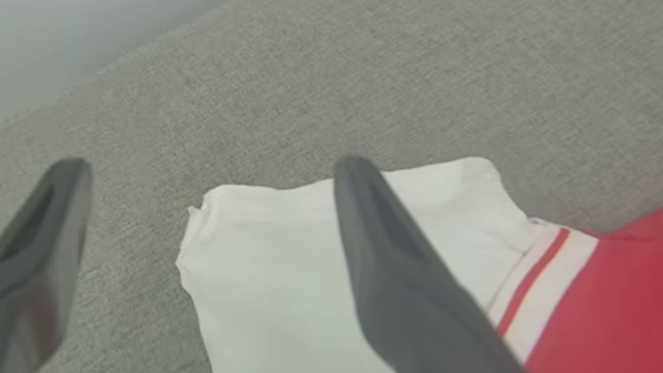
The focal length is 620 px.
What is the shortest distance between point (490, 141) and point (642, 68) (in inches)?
3.41

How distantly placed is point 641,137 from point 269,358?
0.190m

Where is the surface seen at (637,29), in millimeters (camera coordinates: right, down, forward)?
(151, -79, 321)

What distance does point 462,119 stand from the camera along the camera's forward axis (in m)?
0.294

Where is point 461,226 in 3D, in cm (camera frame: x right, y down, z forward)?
(5.0, 1.5, 25.5)

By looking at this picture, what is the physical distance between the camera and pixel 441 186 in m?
0.265

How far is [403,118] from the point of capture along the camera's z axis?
29.4 cm

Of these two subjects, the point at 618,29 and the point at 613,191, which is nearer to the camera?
the point at 613,191

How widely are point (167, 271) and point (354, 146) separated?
10.1cm

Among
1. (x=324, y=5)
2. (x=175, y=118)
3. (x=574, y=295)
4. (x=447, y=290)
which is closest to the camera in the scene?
(x=447, y=290)

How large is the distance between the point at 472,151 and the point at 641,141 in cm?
7.4

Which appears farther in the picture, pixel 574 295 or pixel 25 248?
pixel 574 295

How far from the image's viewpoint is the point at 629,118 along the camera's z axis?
0.974 feet

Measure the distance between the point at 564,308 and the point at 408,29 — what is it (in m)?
0.154

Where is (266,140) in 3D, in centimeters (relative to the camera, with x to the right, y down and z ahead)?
(-3.1, -2.2, 28.8)

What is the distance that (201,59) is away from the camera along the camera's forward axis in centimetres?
31.4

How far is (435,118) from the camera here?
0.966 ft

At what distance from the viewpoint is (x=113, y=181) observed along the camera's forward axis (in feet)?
0.907

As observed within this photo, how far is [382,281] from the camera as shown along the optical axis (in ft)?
0.277

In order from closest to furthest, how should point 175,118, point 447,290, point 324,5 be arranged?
point 447,290
point 175,118
point 324,5

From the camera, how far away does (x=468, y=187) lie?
0.869ft
